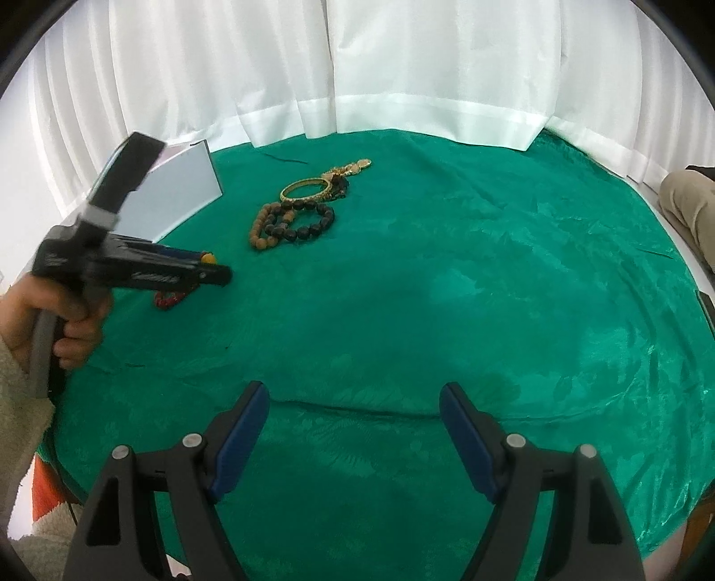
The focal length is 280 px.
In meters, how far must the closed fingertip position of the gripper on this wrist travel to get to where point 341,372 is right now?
0.035

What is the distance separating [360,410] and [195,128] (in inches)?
29.97

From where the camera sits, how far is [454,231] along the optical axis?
0.242 meters

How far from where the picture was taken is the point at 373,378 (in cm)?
15.9

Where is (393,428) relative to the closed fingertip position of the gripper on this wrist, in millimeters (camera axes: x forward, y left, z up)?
(9, -21, -29)

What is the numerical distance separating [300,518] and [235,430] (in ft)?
0.250

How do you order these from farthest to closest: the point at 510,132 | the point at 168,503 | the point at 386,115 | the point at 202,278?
1. the point at 386,115
2. the point at 510,132
3. the point at 202,278
4. the point at 168,503

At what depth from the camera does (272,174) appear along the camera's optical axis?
0.397 metres

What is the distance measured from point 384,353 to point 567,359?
131 millimetres

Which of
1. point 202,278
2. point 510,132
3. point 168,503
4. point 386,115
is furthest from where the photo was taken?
point 386,115

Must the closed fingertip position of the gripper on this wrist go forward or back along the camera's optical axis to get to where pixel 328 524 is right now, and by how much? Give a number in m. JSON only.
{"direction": "back", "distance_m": 0.023}

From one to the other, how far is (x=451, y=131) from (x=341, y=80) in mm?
245

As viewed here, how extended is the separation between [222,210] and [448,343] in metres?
0.336

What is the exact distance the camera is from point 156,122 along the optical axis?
0.494 m

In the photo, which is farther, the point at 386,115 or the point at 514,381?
the point at 386,115

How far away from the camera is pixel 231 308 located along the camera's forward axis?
210 mm

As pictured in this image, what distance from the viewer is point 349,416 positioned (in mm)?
145

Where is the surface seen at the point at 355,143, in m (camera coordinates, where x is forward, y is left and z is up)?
(0.447, -0.005, 0.305)

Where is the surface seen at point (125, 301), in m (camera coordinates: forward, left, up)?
(0.238, 0.264, 0.008)

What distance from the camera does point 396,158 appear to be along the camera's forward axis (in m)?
0.372

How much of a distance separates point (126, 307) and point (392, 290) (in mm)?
285

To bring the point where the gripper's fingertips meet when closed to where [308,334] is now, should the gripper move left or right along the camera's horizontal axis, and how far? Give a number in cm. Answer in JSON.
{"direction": "left", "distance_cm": 3.1}

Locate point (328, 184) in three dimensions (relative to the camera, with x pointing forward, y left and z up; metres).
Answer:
(0.330, 0.032, 0.160)

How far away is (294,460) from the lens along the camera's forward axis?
0.130m

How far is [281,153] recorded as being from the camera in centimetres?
46.5

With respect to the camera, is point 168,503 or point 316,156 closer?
point 168,503

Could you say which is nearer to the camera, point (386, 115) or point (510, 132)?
point (510, 132)
